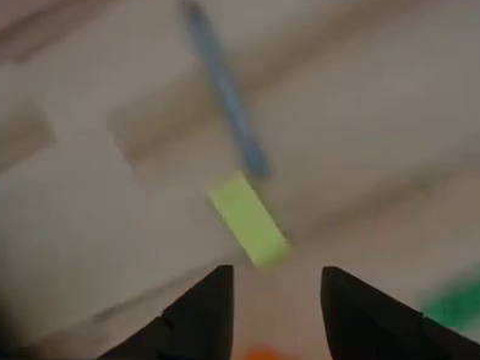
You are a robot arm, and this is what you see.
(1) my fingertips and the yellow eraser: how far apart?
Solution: 9.3 centimeters from the fingertips.
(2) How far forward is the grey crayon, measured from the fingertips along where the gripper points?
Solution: 10.4 centimeters forward.
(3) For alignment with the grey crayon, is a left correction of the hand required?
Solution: yes
